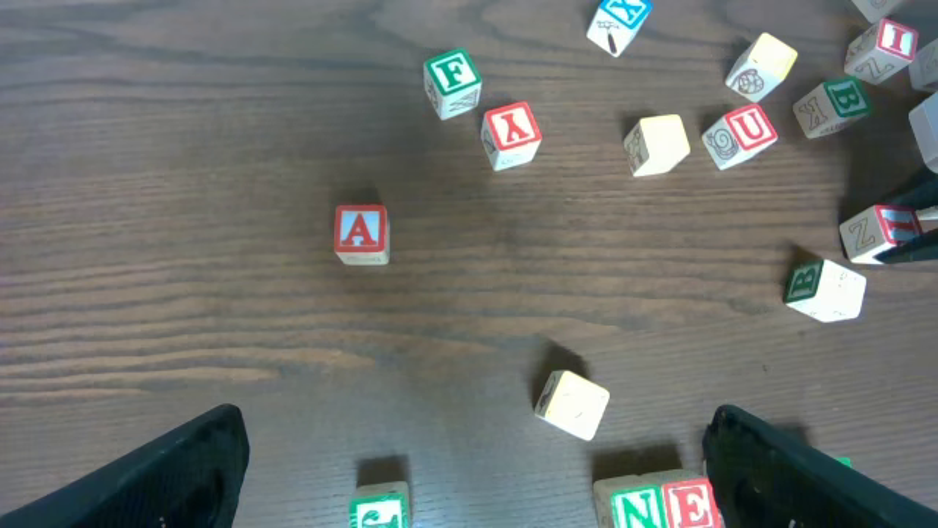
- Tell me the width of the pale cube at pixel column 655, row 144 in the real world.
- About 39 mm
